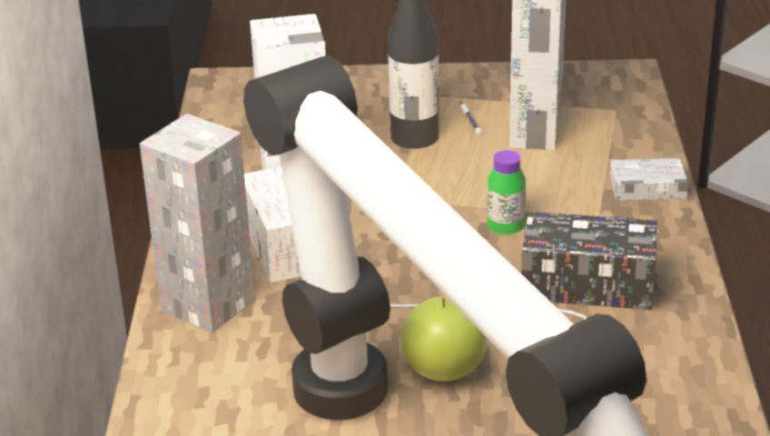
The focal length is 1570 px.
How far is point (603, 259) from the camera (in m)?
1.590
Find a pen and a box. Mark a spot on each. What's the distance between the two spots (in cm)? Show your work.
Pen: at (470, 118), depth ≈ 194.3 cm
Box: at (648, 179), depth ≈ 178.5 cm
Gap across the image ≈ 21.0 cm
Depth gap = 194.3 − 178.5 = 15.8 cm
Distance = √(gap across the image² + depth gap²) = √(21.0² + 15.8²) = 26.3 cm
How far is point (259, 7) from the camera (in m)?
3.875
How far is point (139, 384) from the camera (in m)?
1.535
